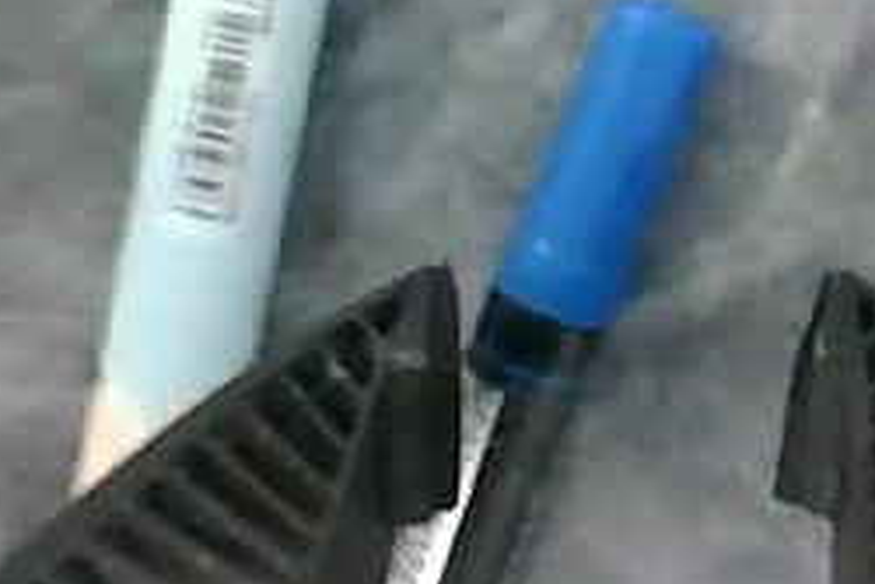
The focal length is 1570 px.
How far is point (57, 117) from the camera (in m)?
0.140
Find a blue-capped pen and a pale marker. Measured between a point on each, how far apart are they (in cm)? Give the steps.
Blue-capped pen: pixel (607, 152), depth ≈ 12.3 cm
Pale marker: pixel (250, 54), depth ≈ 12.2 cm
Difference in the image plane ≈ 2.9 cm
Depth difference = 12.3 - 12.2 = 0.1 cm
Total distance = √(difference in the image plane² + depth difference²) = √(2.9² + 0.1²) = 2.9 cm
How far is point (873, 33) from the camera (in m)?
0.129
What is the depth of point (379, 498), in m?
0.113
